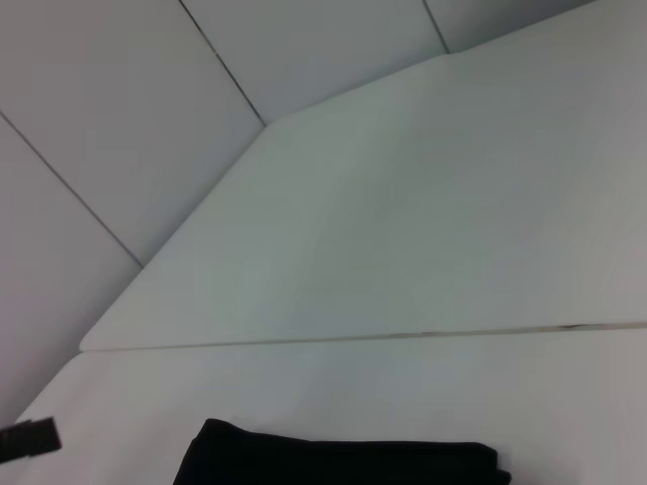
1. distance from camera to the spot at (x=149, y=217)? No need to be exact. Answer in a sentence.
The spot at (x=149, y=217) has a depth from the camera of 42 inches.
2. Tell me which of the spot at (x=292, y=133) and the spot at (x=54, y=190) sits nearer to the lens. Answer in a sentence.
Between the spot at (x=292, y=133) and the spot at (x=54, y=190), the lens is nearest to the spot at (x=54, y=190).
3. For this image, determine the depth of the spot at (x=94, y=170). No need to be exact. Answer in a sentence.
The camera depth at the spot at (x=94, y=170) is 39 inches.
